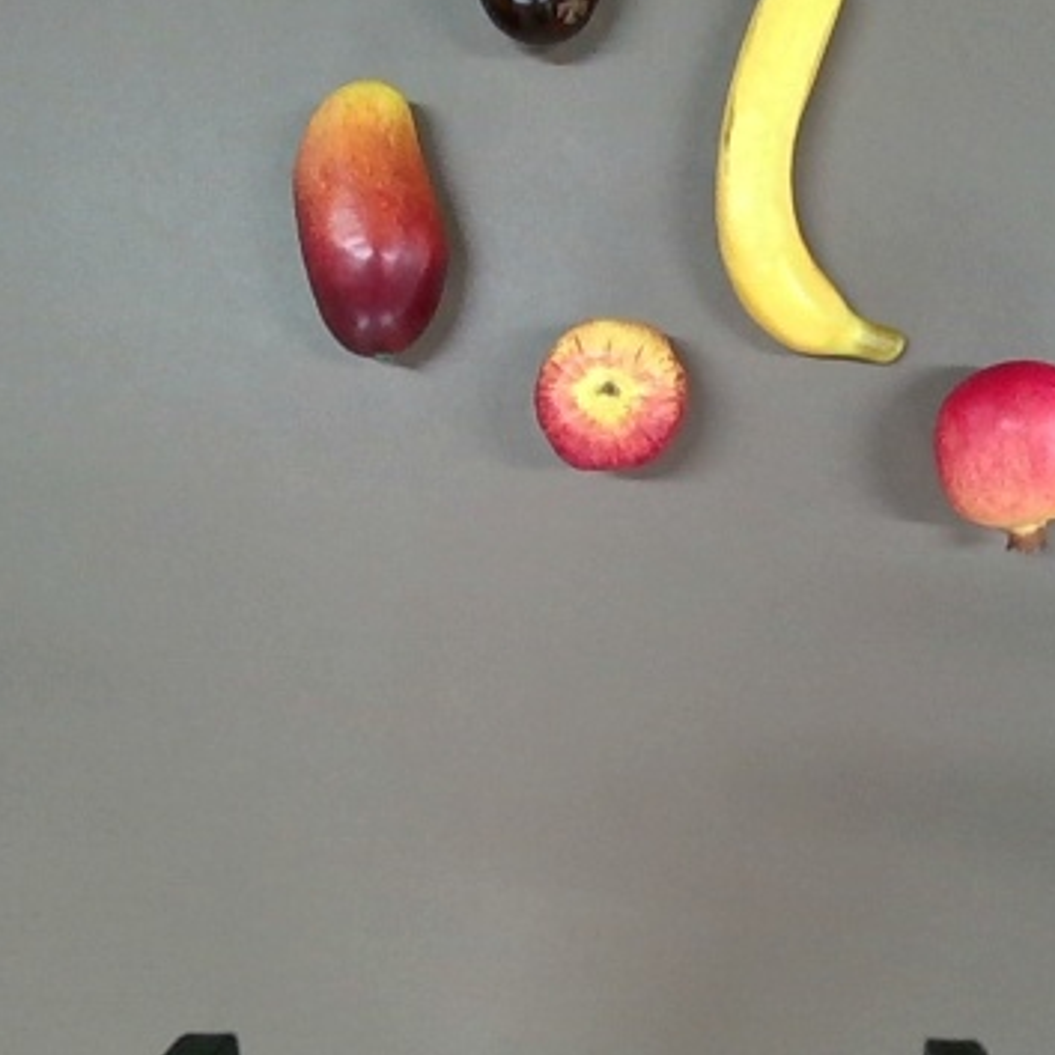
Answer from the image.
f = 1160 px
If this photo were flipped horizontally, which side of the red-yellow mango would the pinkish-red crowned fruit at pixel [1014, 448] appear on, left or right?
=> left
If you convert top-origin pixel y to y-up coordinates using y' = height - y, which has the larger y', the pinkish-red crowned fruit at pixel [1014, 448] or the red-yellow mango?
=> the red-yellow mango
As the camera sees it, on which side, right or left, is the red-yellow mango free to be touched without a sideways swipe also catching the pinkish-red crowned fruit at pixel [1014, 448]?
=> left
